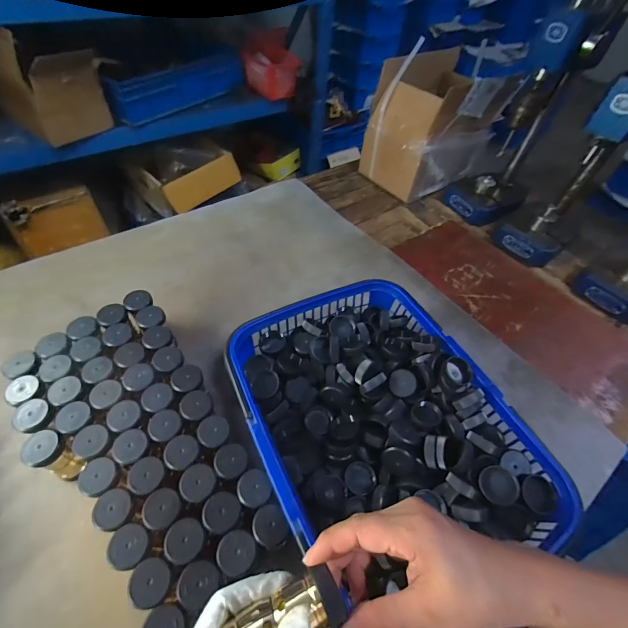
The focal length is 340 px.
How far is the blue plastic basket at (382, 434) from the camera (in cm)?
40.0
